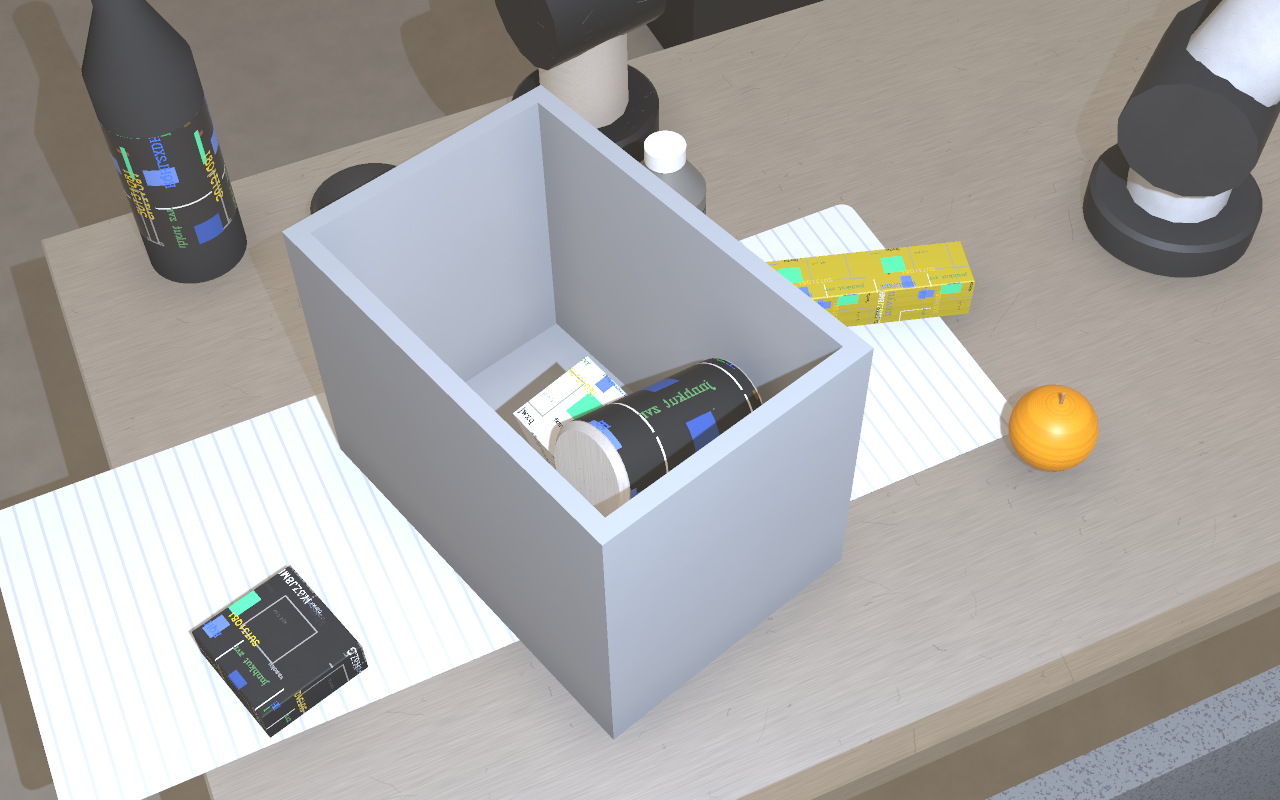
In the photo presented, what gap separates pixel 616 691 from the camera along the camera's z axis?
954mm

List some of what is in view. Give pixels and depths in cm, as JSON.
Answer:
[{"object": "can", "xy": [651, 431], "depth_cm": 93.3}]

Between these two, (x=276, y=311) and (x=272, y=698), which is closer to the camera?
(x=272, y=698)

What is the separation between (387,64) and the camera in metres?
2.53

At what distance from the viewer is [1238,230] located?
121.3 cm

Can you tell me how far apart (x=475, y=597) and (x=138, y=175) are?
0.40 meters

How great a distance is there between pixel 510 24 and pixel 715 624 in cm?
51.4

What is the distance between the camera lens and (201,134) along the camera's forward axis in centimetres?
115.2

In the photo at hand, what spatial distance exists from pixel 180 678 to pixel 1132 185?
782mm

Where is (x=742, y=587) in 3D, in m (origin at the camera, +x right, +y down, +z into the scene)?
(0.063, 0.115, 0.989)

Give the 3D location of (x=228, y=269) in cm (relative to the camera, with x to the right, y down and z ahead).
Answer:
(-32.0, -10.1, 124.8)

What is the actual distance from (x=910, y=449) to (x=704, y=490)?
0.31m

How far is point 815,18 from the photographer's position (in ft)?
4.69

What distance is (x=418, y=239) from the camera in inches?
40.89

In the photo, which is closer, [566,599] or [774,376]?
[566,599]

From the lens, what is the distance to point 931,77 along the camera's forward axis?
137.9 cm

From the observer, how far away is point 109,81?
3.580 feet

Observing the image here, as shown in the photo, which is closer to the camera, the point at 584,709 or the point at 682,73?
the point at 584,709
